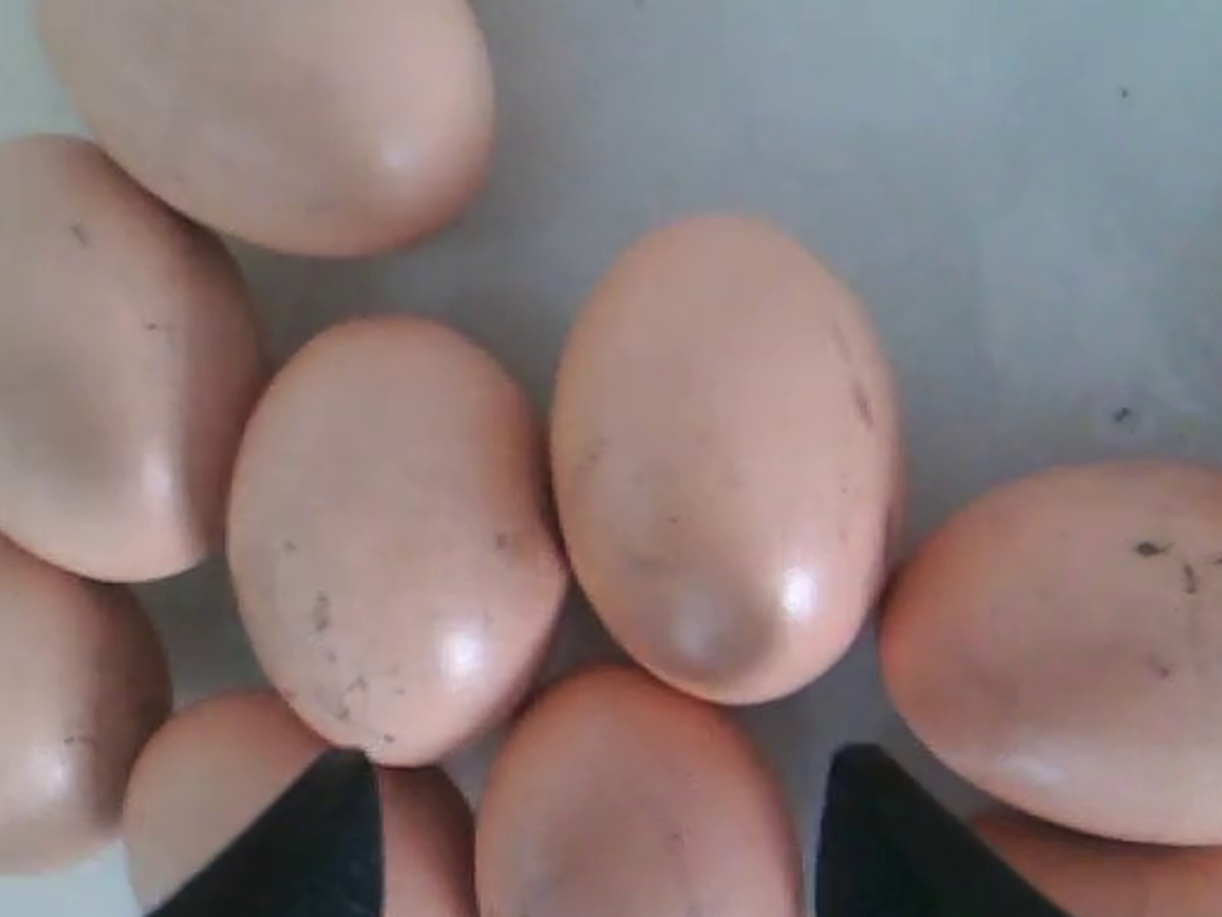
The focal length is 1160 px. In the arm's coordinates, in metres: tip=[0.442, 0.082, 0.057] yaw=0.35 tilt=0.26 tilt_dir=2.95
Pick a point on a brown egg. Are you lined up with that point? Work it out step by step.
Brown egg: pixel (81, 321)
Going straight down, the gripper lands at: (633, 760)
Error right in the image ≈ -0.066 m
Error up in the image ≈ 0.049 m
Image right, in the arm's axes = (cos(yaw), sin(yaw)) = (cos(0.35), sin(0.35)) = (0.939, 0.343)
Image up, in the arm's axes = (-sin(yaw), cos(yaw)) = (-0.343, 0.939)
Move = error right × image right + error up × image up = -0.066 × (0.939, 0.343) + 0.049 × (-0.343, 0.939) = (-0.079, 0.023) m
New position = tip + move = (0.442, 0.082) + (-0.079, 0.023) = (0.363, 0.105) m
Length of the move = √((-0.079)² + 0.023²) = 0.082 m
Lined up (within 0.02 m)? 0.082 ≥ 0.02, so no
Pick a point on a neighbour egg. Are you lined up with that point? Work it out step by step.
Neighbour egg: pixel (1128, 640)
Going straight down, the gripper lands at: (633, 760)
Error right in the image ≈ 0.050 m
Error up in the image ≈ 0.022 m
Image right, in the arm's axes = (cos(yaw), sin(yaw)) = (cos(0.35), sin(0.35)) = (0.939, 0.343)
Image up, in the arm's axes = (-sin(yaw), cos(yaw)) = (-0.343, 0.939)
Move = error right × image right + error up × image up = 0.050 × (0.939, 0.343) + 0.022 × (-0.343, 0.939) = (0.039, 0.038) m
New position = tip + move = (0.442, 0.082) + (0.039, 0.038) = (0.481, 0.120) m
Length of the move = √(0.039² + 0.038²) = 0.054 m
Lined up (within 0.02 m)? 0.054 ≥ 0.02, so no
